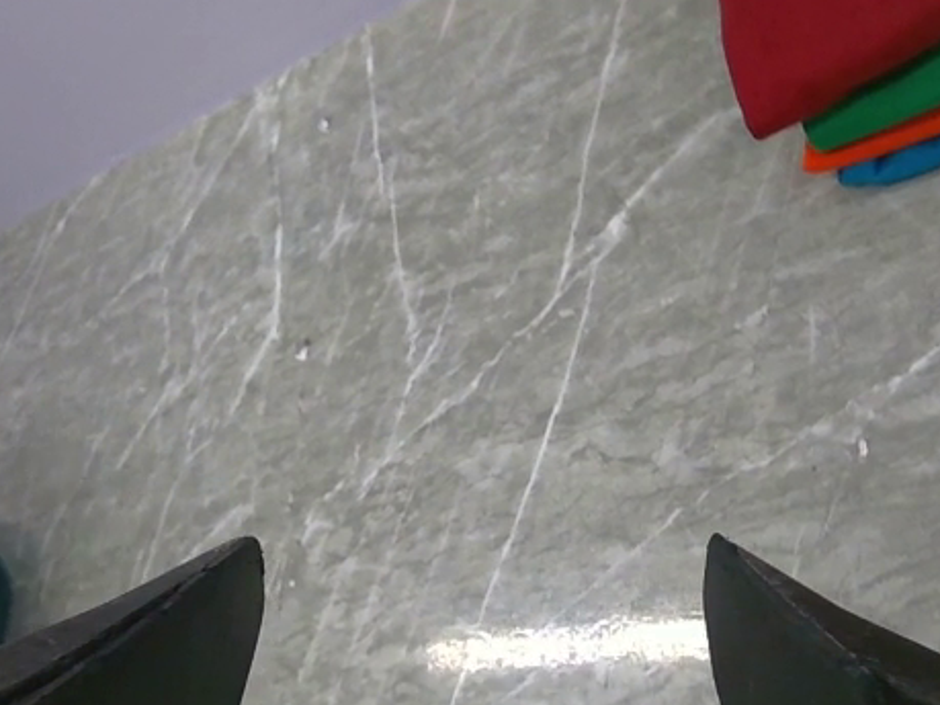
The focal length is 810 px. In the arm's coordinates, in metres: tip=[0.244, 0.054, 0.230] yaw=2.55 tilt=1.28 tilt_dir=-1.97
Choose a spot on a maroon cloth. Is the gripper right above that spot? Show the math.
Maroon cloth: pixel (812, 35)
Spot straight below the gripper: (790, 663)
Offset right in the picture ≈ 0.054 m
Offset up in the picture ≈ 0.236 m
Picture right, in the arm's axes = (cos(yaw), sin(yaw)) = (cos(2.55), sin(2.55)) = (-0.830, 0.558)
Picture up, in the arm's axes = (-sin(yaw), cos(yaw)) = (-0.558, -0.830)
Move = offset right · picture right + offset up · picture up = 0.054 · (-0.830, 0.558) + 0.236 · (-0.558, -0.830) = (-0.177, -0.166) m
New position = tip + move = (0.244, 0.054) + (-0.177, -0.166) = (0.067, -0.112) m
Distance to move = √((-0.177)² + (-0.166)²) = 0.243 m
Lined up (within 0.02 m)? 0.243 ≥ 0.02, so no
